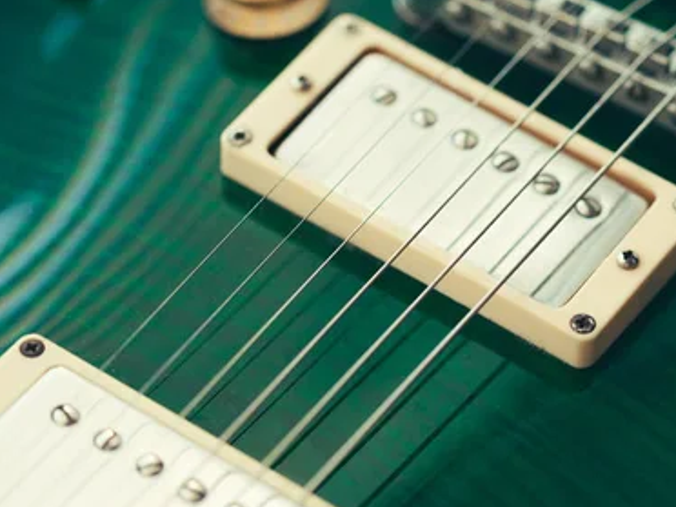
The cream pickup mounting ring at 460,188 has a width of 4 cm.
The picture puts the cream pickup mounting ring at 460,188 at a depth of 52 cm.
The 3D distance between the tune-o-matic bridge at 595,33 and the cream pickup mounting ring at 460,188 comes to 5 cm.
